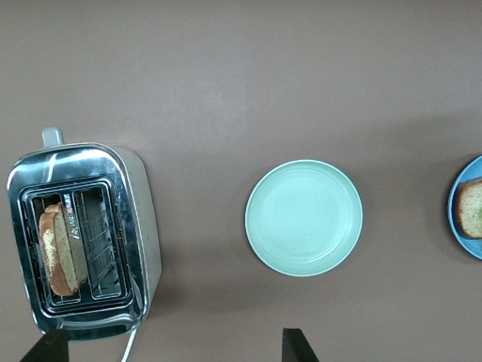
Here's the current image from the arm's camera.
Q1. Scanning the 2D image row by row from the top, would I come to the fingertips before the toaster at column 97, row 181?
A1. No.

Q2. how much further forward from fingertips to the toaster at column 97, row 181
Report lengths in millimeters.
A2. The along-axis distance from the fingertips to the toaster at column 97, row 181 works out to 281 mm.

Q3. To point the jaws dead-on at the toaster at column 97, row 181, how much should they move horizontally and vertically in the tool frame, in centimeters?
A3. The sideways and vertical offset from the gripper's axis to the toaster at column 97, row 181 is 11.3 cm to the left and 5.9 cm up.

